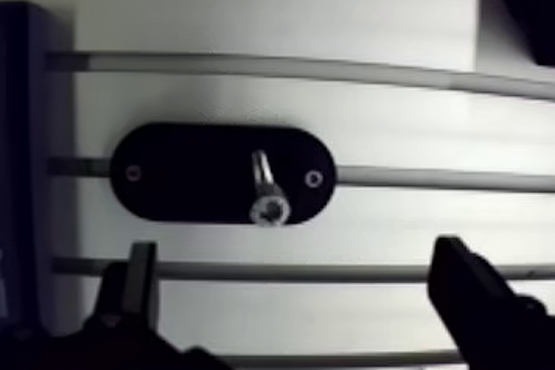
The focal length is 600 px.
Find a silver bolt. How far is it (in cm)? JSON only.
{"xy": [271, 209], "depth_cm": 23.5}
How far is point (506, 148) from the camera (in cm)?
27.9
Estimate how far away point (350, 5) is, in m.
0.27
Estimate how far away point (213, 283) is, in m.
0.29
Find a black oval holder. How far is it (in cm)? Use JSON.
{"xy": [179, 164], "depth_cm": 26.7}
